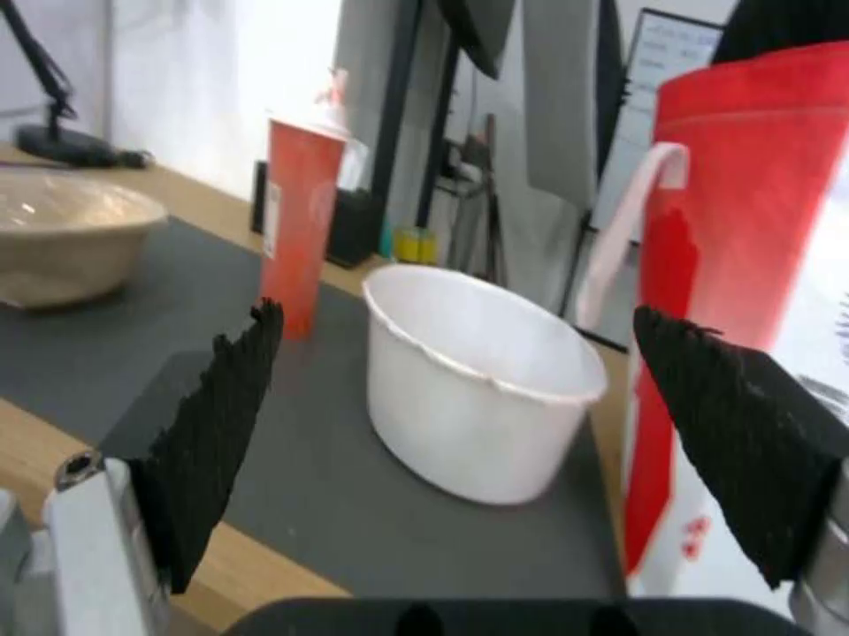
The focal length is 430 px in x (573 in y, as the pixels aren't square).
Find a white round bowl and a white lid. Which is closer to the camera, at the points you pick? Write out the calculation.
White round bowl: pixel (478, 389), depth ≈ 31.0 cm
White lid: pixel (320, 118), depth ≈ 42.0 cm
Depths: 31.0 < 42.0
Closer to the camera: white round bowl
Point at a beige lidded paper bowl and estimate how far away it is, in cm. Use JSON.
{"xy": [66, 233], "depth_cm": 36.1}
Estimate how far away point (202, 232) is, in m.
0.692
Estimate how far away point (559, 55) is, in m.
1.673
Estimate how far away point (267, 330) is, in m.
0.113
